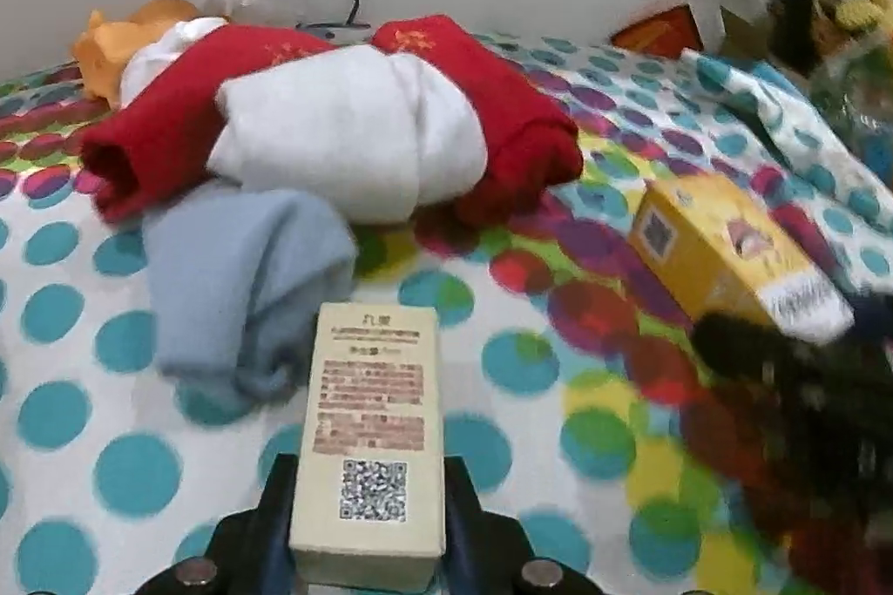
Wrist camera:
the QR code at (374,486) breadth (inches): 0.5
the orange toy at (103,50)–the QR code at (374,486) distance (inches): 9.4
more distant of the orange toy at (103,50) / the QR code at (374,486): orange toy
